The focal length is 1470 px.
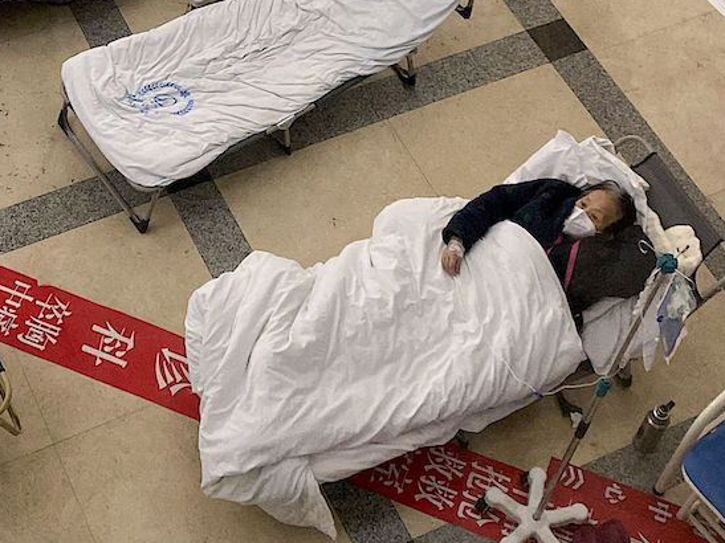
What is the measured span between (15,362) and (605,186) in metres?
2.18

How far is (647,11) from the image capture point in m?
6.49

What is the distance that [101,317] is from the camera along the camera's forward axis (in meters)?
5.36

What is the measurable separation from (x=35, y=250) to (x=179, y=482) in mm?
1083

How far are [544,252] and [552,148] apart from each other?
0.45 meters

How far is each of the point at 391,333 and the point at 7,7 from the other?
7.73ft

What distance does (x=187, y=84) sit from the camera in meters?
5.71

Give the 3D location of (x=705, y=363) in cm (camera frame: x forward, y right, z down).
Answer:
(557, 125, 33)

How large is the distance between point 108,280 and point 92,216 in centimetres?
29

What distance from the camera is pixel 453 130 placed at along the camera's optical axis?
6.03 meters

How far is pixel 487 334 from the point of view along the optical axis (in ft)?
16.6

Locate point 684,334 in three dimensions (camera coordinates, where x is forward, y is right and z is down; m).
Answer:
(5.63, 1.19, 0.23)

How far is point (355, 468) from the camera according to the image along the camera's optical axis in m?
4.91

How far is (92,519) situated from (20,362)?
2.15 ft

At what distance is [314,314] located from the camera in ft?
16.1

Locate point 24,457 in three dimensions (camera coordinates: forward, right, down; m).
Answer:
(5.02, -1.16, 0.64)

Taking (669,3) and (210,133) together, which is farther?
(669,3)

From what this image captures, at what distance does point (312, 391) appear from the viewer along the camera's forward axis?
16.1 ft

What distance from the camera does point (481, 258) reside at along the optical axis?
518 cm
